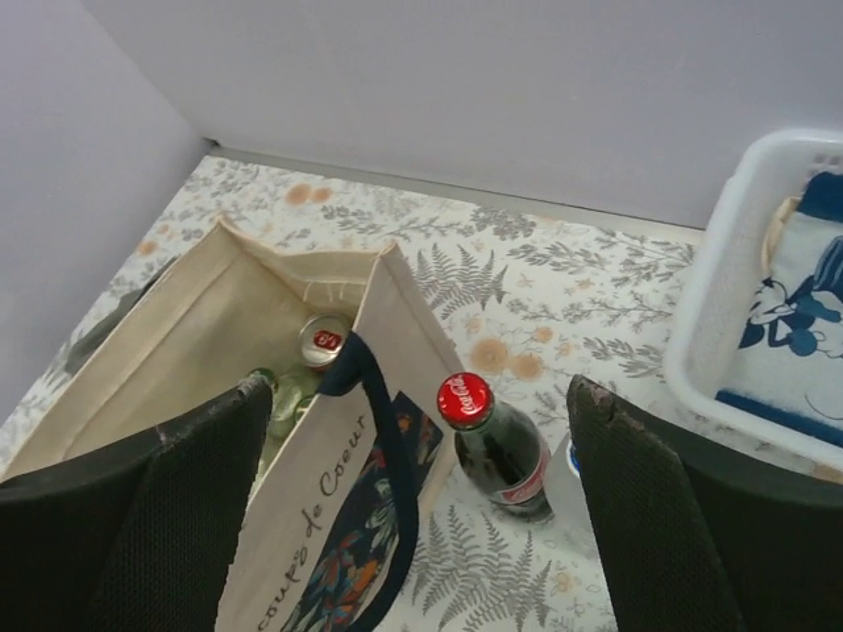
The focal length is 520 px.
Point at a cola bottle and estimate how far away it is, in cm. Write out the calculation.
Position in the image: (507, 461)
Opposite edges: (466, 473), (525, 415)
Size in the image = √((525 - 466)² + (473 - 415)²) = 83 px
True size ≈ 5.1 cm
Depth = focal length × true size / size in the image = 520 × 5.1 / 83 = 32.0 cm
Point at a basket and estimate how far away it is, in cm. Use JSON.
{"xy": [719, 308], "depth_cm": 40.4}
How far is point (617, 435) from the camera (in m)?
0.111
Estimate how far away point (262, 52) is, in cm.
61.9
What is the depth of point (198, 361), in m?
0.375
